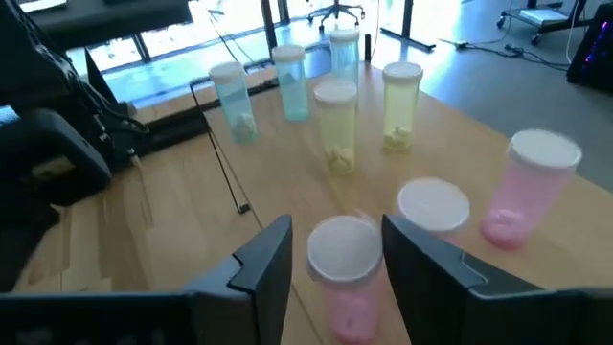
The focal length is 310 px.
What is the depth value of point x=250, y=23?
135.6 in.

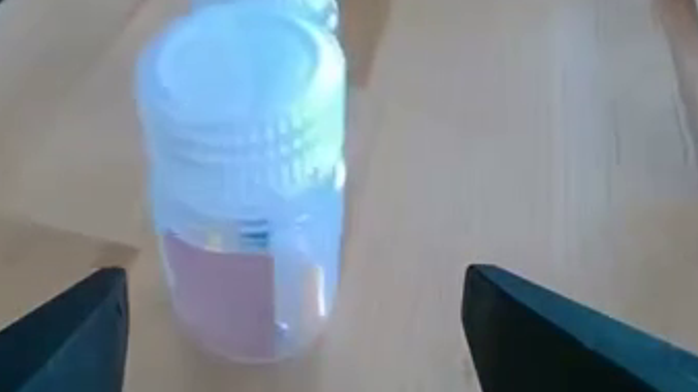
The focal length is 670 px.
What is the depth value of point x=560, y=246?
6.2 in.

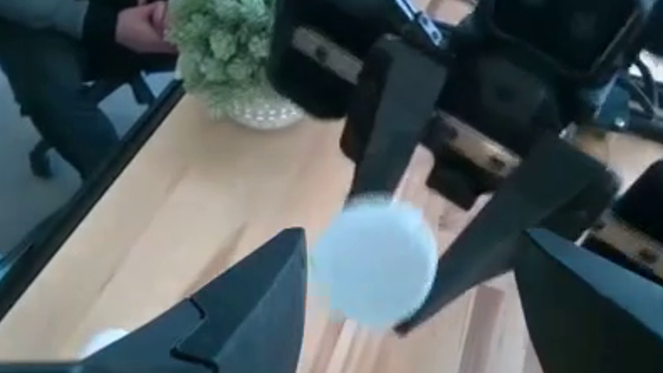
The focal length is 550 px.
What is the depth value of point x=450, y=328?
16.1 in.

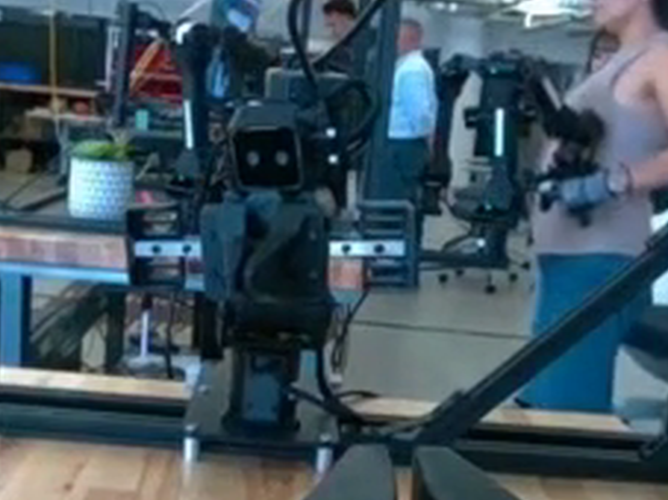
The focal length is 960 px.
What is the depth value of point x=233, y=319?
29.3 in.

